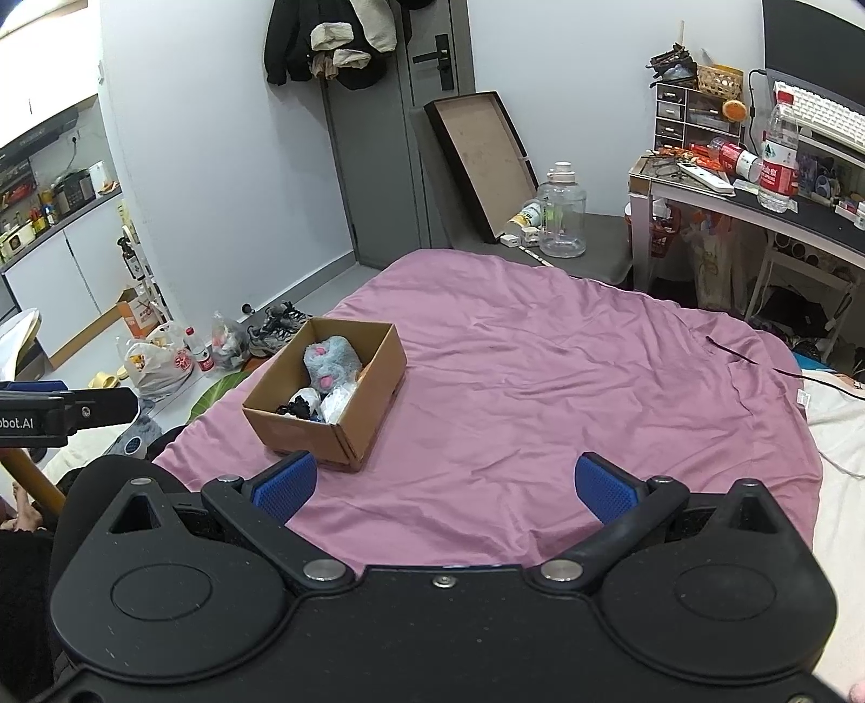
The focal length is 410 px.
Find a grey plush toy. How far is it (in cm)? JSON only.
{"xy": [331, 362], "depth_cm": 57.8}
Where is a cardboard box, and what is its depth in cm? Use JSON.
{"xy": [344, 445], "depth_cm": 47.2}
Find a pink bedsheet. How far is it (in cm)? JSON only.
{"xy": [533, 369], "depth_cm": 60.8}
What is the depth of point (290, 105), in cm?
141.2
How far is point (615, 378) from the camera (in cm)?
55.9
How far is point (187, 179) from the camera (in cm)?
120.4
